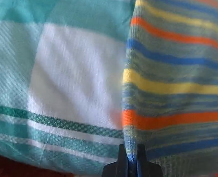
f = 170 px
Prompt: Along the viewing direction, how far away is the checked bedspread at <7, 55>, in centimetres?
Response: 11.4cm

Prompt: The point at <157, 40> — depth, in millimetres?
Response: 140mm

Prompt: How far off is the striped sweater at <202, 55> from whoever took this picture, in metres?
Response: 0.144m

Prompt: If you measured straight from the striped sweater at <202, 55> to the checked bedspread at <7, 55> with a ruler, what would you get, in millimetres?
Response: 168mm

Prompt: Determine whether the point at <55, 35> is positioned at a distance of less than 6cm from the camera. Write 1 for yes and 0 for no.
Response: 0

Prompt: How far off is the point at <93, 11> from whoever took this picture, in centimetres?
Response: 14.8cm

